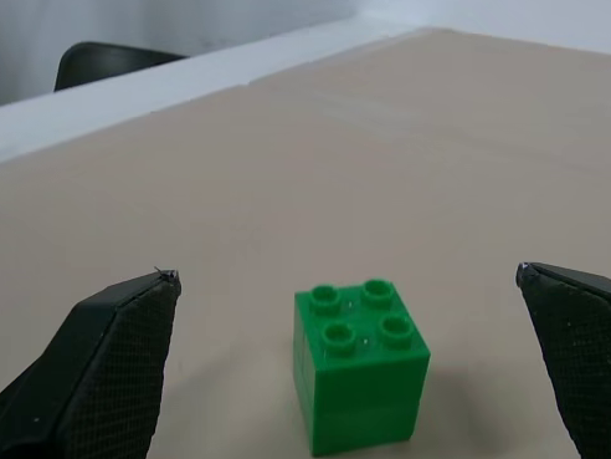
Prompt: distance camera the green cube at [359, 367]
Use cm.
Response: Along the camera's viewing axis, the green cube at [359, 367] is 12.7 centimetres out.

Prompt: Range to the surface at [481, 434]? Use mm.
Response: Seen from the camera, the surface at [481, 434] lies at a depth of 151 millimetres.

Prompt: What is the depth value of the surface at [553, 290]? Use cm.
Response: From the viewpoint of this photo, the surface at [553, 290] is 8.9 centimetres away.

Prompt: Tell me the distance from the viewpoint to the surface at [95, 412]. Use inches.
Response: The surface at [95, 412] lies at roughly 2.4 inches from the camera.

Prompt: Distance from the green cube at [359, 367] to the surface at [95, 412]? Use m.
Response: distance from the surface at [95, 412] to the green cube at [359, 367] is roughly 0.078 metres

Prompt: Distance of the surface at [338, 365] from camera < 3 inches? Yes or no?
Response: no

